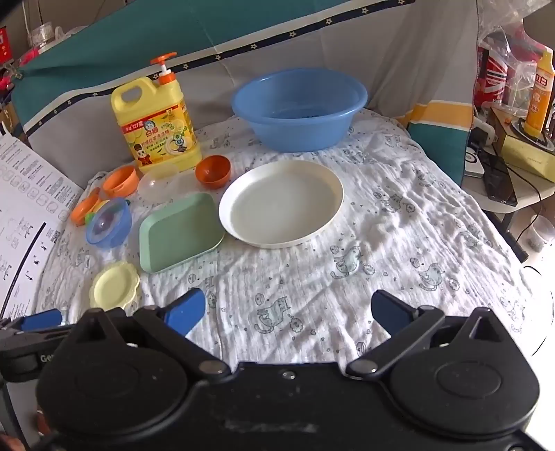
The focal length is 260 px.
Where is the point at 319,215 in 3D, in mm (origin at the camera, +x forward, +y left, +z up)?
(367, -46, 20)

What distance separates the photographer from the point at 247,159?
1.616ft

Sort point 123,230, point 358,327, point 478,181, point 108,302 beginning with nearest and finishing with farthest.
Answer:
1. point 358,327
2. point 108,302
3. point 123,230
4. point 478,181

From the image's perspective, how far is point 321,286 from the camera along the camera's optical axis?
290 mm

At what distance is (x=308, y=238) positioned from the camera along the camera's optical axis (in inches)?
12.91

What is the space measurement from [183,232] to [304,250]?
0.647ft

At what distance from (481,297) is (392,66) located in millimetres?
553

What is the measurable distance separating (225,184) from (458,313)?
0.41 m

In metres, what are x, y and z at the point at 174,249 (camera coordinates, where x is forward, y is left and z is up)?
(0.366, 0.171, -0.031)

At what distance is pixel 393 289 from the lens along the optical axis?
0.882ft

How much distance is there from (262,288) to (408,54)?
61.6 centimetres

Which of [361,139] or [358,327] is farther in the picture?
[361,139]

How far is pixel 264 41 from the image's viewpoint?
478mm

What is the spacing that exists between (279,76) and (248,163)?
0.817 feet

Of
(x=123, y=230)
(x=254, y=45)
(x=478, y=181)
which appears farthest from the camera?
(x=254, y=45)

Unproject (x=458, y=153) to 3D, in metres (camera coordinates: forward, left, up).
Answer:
(0.433, -0.355, 0.157)

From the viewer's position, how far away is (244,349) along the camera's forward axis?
9.88 inches

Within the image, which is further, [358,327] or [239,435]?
[358,327]

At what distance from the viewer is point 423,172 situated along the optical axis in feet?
1.31

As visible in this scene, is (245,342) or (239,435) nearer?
(239,435)

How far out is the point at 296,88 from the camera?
564mm

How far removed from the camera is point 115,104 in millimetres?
392

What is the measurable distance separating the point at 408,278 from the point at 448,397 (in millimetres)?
260
